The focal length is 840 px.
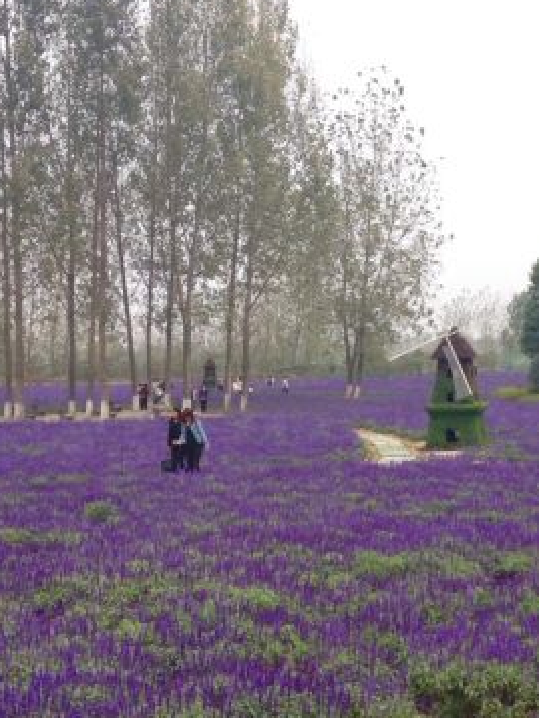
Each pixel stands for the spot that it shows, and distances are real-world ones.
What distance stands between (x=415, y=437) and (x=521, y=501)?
48.0 ft

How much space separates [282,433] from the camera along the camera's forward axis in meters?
27.4

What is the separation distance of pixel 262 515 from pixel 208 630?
5743 mm

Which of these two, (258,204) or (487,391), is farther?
(487,391)

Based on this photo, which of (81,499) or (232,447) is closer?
(81,499)

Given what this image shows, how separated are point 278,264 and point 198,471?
24.0 metres

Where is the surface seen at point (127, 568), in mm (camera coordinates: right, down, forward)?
(-1639, 2455, 9915)

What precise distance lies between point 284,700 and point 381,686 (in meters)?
0.74

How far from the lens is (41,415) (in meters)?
39.2

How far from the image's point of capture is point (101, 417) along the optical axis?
118 ft

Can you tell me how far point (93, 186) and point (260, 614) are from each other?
31428mm

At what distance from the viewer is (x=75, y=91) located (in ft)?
119

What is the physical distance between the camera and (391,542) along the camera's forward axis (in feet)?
36.3

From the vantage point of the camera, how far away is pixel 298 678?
628 cm

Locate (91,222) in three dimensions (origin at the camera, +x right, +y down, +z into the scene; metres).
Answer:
(-7.54, -5.79, 37.91)

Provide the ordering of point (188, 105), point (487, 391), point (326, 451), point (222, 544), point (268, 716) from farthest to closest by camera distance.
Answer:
point (487, 391) → point (188, 105) → point (326, 451) → point (222, 544) → point (268, 716)

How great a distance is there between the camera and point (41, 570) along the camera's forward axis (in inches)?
388

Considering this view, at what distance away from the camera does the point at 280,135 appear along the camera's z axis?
41331mm

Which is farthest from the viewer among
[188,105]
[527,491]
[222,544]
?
[188,105]

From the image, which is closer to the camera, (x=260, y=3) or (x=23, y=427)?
(x=23, y=427)

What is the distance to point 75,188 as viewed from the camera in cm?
3623

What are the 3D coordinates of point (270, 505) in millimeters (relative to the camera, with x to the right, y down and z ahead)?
(31, 2497, 14204)

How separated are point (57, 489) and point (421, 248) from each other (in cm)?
3618
